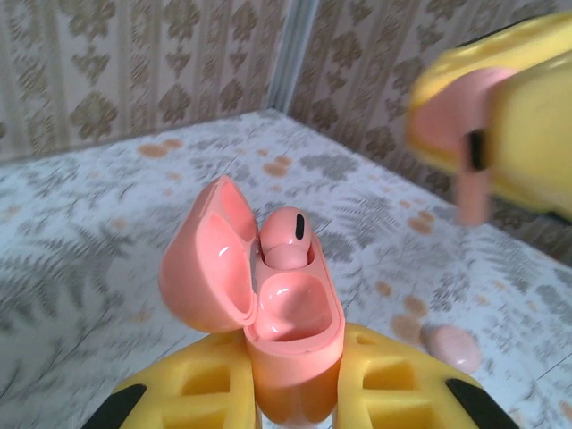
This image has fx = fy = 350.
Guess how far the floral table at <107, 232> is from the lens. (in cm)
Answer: approx. 35.0 centimeters
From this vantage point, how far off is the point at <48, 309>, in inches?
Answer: approx. 10.7 inches
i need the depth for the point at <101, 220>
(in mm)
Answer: approx. 362 millimeters
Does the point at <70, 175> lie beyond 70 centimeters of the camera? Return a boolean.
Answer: false
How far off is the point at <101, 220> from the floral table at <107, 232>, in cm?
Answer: approx. 2.1 centimeters
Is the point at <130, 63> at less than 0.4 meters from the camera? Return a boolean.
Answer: false
